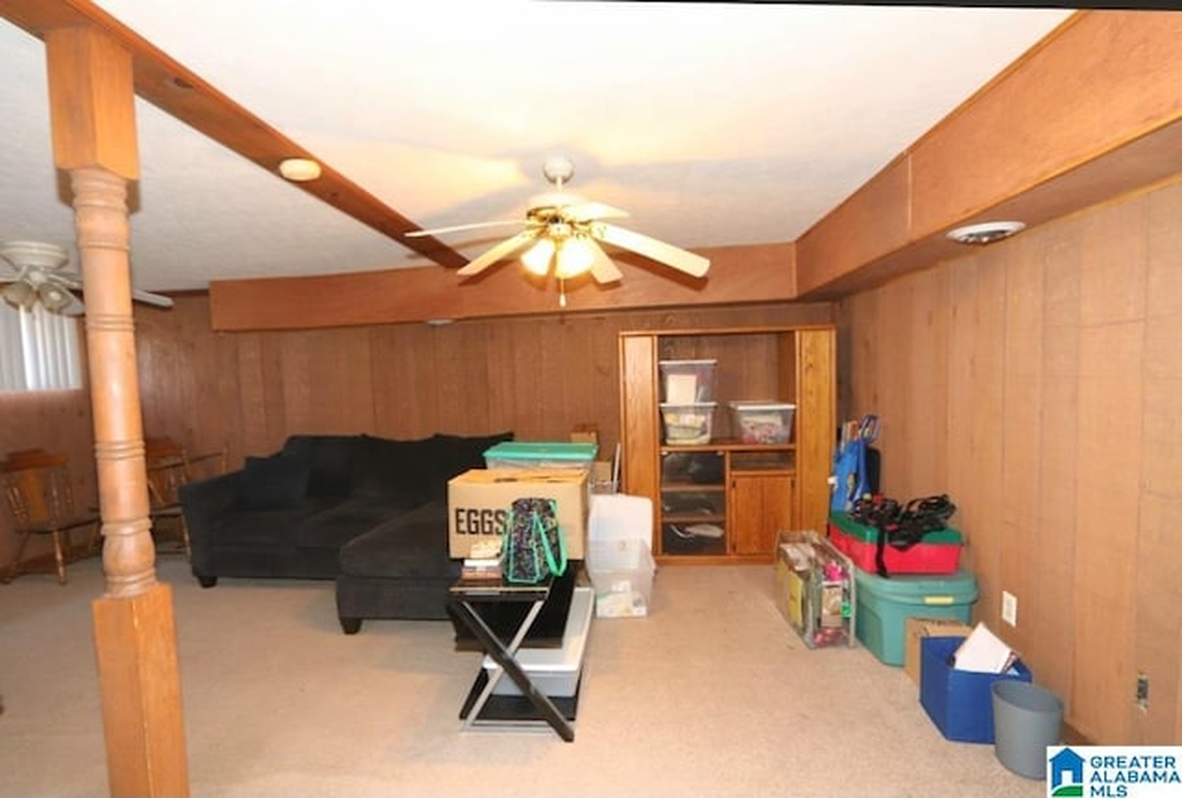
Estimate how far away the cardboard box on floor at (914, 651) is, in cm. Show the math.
Opposite edges: (910, 679), (967, 624)
True size: about 34.0 cm
Apparent size = sqrt((967 - 910)^2 + (679 - 624)^2) = 79 px
Focal length: about 570 px
Distance = focal length * true size / apparent size = 570 * 34.0 / 79 = 245.3 cm
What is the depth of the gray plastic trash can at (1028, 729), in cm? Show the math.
Opposite edges: (1028, 681), (1028, 778)
True size: about 32.1 cm
Apparent size = 778 - 681 = 97 px
Distance = focal length * true size / apparent size = 570 * 32.1 / 97 = 188.6 cm
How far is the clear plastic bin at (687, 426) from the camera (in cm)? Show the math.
Opposite edges: (662, 422), (713, 422)
True size: about 36.2 cm
Apparent size = 713 - 662 = 51 px
Distance = focal length * true size / apparent size = 570 * 36.2 / 51 = 404.6 cm
